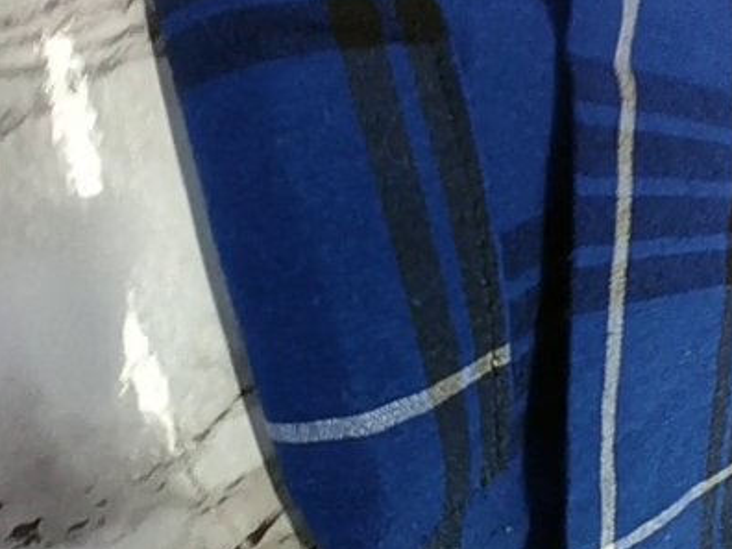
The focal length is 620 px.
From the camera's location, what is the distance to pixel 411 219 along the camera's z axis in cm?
8.4

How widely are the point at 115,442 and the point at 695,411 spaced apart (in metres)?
0.121

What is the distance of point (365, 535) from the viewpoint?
85mm

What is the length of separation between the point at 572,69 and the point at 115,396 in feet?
0.315

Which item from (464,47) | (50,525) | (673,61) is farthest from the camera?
(673,61)

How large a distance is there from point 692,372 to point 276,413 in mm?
95

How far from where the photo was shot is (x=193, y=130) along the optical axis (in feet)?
0.264

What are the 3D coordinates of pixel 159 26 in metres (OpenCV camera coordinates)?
(-0.029, -0.035, 0.081)

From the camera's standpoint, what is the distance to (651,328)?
11.8 cm

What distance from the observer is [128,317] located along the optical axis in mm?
80

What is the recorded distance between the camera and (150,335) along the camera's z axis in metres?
0.081

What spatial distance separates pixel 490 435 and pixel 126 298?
2.33 inches

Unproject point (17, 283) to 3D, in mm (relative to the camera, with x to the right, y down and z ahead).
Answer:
(-46, 1, 73)

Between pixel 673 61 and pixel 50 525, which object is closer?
pixel 50 525

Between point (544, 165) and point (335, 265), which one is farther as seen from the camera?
point (544, 165)

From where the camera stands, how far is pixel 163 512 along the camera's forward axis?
0.268ft

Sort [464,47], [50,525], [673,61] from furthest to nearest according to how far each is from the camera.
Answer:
[673,61] → [464,47] → [50,525]

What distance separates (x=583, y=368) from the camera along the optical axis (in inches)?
4.34

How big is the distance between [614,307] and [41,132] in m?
0.102

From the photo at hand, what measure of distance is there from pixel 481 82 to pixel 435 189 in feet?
0.089

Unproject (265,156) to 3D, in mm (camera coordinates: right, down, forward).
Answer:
(-13, -15, 77)

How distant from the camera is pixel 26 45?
2.85 inches

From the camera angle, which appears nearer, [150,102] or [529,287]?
[150,102]
